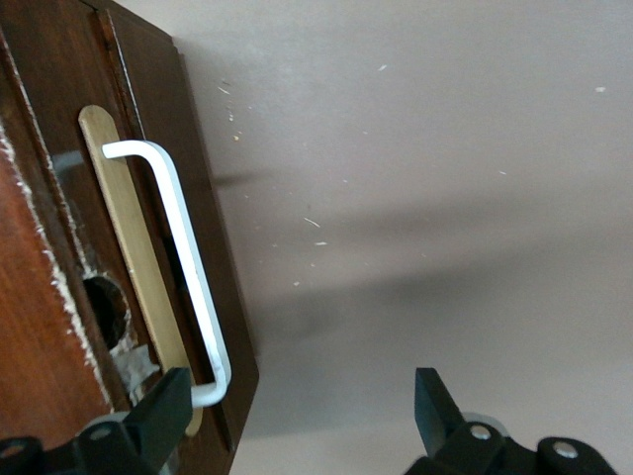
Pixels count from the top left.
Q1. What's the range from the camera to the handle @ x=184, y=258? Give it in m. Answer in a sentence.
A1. The handle @ x=184, y=258 appears at a camera distance of 0.22 m.

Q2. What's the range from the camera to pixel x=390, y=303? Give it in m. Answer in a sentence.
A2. Pixel x=390, y=303 appears at a camera distance of 0.39 m.

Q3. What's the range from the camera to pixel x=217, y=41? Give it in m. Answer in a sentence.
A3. Pixel x=217, y=41 appears at a camera distance of 0.33 m.

